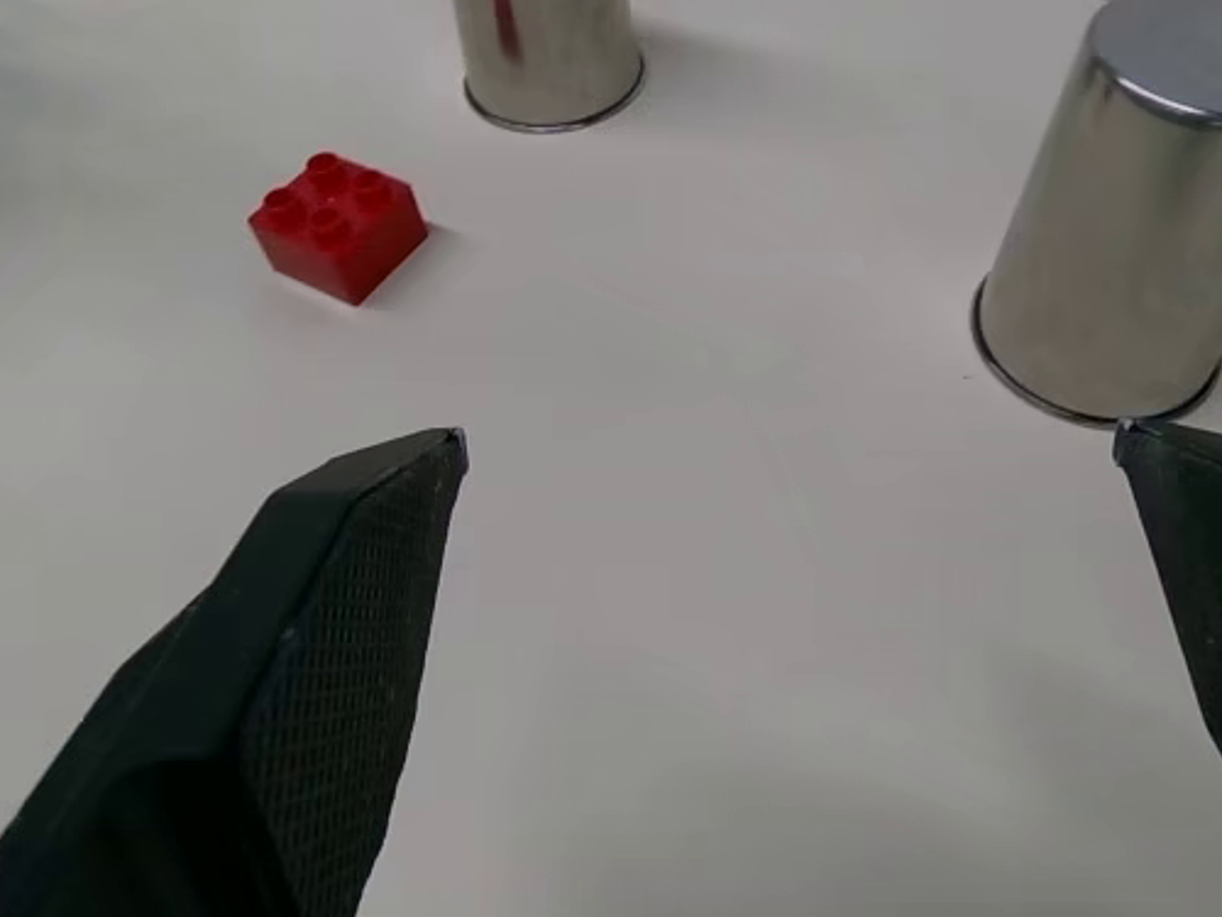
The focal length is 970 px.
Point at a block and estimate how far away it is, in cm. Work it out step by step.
Pixel: (336, 228)
Opposite edges: (293, 178), (386, 272)
Size in the image = sqrt((386 - 293)^2 + (272 - 178)^2) = 132 px
Actual size: about 3.4 cm
Depth = focal length * actual size / size in the image = 970 * 3.4 / 132 = 25.0 cm
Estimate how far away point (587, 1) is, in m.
0.270
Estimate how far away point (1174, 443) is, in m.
0.093
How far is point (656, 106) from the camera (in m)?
0.297
